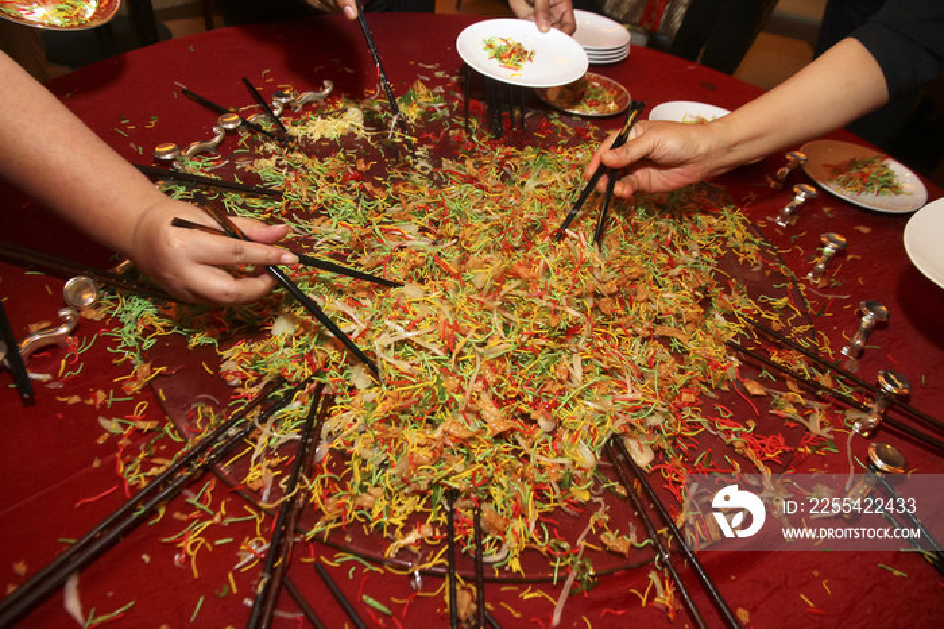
How wide is the black chopstick near (302,258), for grasping purposes, in cm? -> 0.7
Along whichever side is longest, how long is the black chopstick near (302,258), in cm? -> 20.5
Longest side of the white ceramic plate near (525,33) — how long, in cm? -> 19.6
What is the distance between the camera and the black chopstick near (302,258), in cm? -> 48.8
